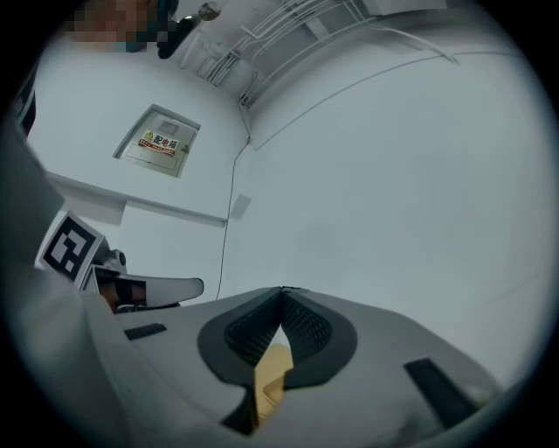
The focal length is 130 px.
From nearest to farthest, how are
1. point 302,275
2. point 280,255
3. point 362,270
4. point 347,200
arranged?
1. point 362,270
2. point 347,200
3. point 302,275
4. point 280,255

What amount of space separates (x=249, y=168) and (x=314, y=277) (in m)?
0.921

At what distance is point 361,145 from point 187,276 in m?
1.136

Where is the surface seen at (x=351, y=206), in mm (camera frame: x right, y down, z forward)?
(263, -60, 455)

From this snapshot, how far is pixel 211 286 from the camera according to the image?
29.86 inches

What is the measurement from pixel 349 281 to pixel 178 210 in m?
0.949

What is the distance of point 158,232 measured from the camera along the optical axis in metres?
0.593

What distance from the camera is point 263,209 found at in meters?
0.807

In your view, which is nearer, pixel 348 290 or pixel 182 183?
pixel 348 290

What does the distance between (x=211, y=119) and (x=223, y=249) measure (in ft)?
3.738

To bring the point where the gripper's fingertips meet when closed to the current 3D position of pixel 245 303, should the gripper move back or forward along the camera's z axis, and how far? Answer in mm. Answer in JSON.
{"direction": "back", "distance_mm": 39}

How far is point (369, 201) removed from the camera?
41.1 centimetres

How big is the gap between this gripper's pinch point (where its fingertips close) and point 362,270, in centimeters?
40.6

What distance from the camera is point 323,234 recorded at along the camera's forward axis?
1.674ft

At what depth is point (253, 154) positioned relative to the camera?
1046 millimetres

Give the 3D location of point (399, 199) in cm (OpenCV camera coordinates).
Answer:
(38.8, -7.6, 34.1)

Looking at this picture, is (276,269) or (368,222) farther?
(276,269)

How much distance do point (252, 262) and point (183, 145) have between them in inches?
37.92

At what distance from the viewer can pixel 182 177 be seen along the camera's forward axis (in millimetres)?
696

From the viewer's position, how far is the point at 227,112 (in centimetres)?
106.5

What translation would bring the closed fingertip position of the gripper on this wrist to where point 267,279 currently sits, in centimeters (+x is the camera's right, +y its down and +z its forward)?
(-6.4, 24.4, 55.2)

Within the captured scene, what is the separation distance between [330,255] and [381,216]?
226 mm

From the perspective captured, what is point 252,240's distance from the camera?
0.808 metres

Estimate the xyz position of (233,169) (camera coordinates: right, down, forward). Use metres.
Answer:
(-0.387, -0.438, 0.993)

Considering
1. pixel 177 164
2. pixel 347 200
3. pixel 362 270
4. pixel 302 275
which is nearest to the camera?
pixel 362 270

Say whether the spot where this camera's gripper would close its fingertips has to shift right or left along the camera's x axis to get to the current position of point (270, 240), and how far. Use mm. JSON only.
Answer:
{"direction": "left", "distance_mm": 52}
